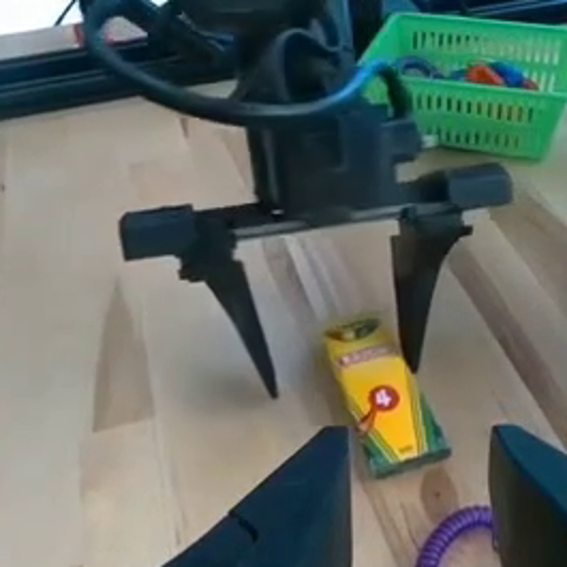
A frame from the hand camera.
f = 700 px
distance camera the yellow box @ (x=388, y=407)
Answer: 32.2 cm
narrower than 8 cm, the yellow box @ (x=388, y=407)?
Answer: yes
